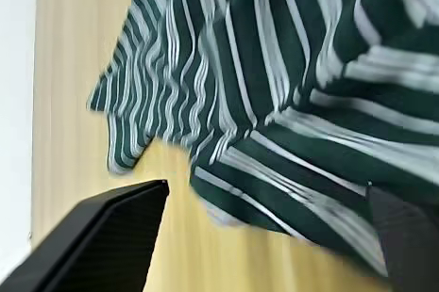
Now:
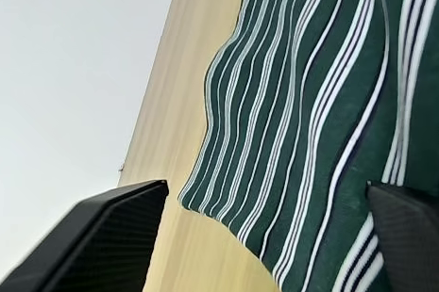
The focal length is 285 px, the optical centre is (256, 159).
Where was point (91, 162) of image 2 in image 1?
[1, 249]
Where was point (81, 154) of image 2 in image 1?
out of view
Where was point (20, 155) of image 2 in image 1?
out of view
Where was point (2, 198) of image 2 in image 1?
out of view
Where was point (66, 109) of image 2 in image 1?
out of view
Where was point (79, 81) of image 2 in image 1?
out of view
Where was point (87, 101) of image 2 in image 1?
out of view
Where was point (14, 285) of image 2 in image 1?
on the gripper
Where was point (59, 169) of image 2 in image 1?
out of view
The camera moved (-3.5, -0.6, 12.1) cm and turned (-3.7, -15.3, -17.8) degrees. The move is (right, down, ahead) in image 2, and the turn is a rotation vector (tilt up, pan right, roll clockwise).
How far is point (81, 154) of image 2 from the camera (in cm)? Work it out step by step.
Match in image 1: out of view, so can't triangulate
Depth by eye: about 62.1 cm
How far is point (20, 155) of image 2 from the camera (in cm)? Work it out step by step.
Match in image 1: out of view, so can't triangulate
Depth by eye: about 56.2 cm
